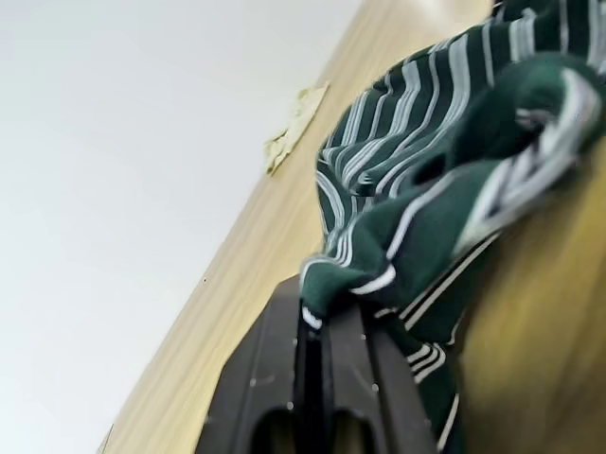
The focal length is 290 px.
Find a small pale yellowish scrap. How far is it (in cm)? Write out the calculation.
Position in the image: (294, 124)
Edges: (265, 168), (319, 86)
Apparent size = √((319 − 265)² + (168 − 86)²) = 98 px
Actual size ≈ 19.9 cm
Depth = focal length × actual size / apparent size = 290 × 19.9 / 98 = 58.9 cm
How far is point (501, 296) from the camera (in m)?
0.100
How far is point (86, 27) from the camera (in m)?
0.514
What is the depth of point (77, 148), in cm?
53.4
